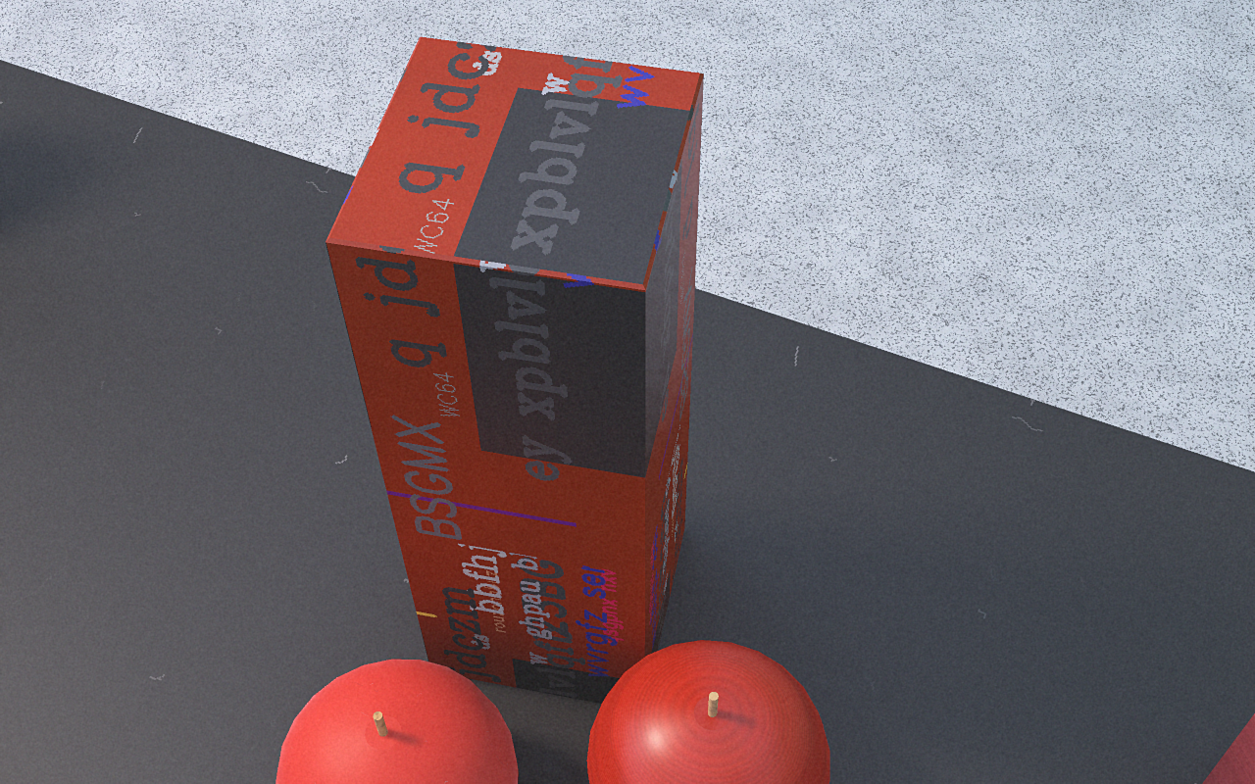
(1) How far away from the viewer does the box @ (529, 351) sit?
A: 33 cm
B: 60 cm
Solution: A: 33 cm
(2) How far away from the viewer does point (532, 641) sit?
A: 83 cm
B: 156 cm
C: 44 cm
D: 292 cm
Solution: C: 44 cm
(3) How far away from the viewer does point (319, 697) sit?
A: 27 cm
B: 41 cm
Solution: B: 41 cm
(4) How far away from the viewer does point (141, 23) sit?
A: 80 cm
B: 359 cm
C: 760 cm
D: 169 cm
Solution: D: 169 cm
